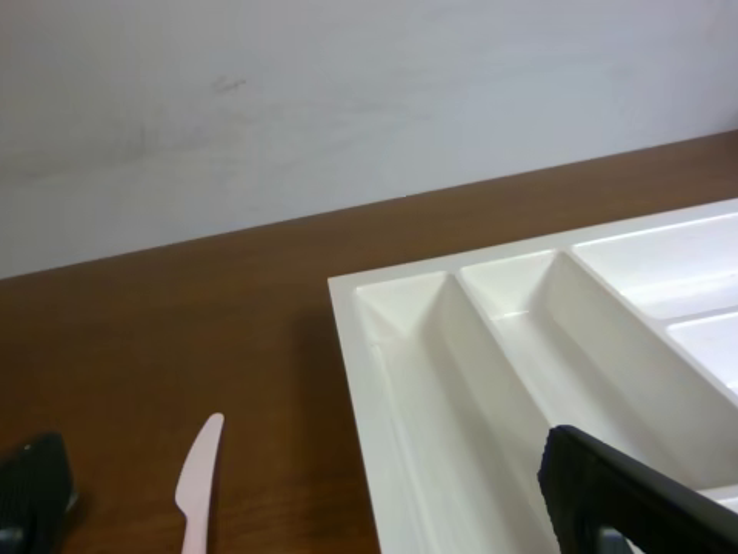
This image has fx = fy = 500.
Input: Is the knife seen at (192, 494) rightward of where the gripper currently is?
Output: no
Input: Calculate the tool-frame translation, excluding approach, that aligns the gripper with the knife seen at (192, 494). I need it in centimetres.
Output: left by 6.9, then down by 17.6
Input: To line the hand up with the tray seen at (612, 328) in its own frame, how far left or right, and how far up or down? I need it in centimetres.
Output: right by 19.2, then down by 9.4
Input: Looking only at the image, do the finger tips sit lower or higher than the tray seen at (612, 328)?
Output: lower
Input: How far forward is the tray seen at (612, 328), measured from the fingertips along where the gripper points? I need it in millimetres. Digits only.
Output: 196
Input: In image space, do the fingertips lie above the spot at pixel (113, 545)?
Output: yes
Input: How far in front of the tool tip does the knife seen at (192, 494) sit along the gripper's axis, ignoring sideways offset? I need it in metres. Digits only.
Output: 0.140
